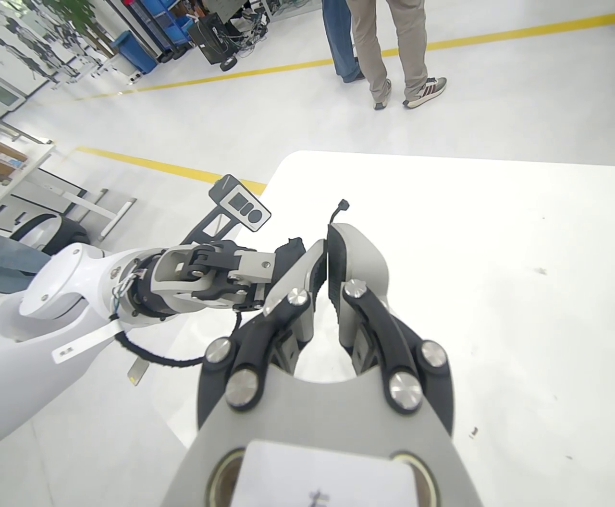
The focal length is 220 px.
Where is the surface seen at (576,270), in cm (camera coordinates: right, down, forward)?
(31.3, 4.2, 26.7)

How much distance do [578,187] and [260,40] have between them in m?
4.153

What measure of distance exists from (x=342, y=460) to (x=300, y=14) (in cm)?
440.1

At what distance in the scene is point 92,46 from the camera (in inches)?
151.24

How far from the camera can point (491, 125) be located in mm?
1253

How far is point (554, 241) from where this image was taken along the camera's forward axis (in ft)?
0.951

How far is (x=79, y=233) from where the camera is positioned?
2.074 meters

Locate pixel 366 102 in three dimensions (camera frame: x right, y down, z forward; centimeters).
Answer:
(33.0, -108.3, 172.0)

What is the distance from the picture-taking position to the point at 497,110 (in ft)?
4.231

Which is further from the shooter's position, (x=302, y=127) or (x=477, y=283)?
(x=302, y=127)

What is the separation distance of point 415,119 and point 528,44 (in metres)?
0.908

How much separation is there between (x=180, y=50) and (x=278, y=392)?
5.740 m

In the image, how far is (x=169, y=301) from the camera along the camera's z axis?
171 millimetres

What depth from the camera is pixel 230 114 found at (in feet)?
7.790

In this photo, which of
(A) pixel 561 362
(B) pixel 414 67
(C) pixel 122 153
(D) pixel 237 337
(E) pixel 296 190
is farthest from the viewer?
(C) pixel 122 153

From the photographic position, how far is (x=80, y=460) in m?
1.123

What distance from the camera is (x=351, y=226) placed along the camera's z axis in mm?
117

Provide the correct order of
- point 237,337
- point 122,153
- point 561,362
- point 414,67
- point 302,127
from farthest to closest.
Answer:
point 122,153 > point 302,127 > point 414,67 > point 561,362 > point 237,337

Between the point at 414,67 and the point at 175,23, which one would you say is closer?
the point at 414,67

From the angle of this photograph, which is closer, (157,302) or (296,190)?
(157,302)

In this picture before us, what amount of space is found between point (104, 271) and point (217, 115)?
2.903m

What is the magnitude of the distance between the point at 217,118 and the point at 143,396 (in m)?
2.570

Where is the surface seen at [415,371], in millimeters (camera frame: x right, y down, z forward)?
(26, 39, 62)
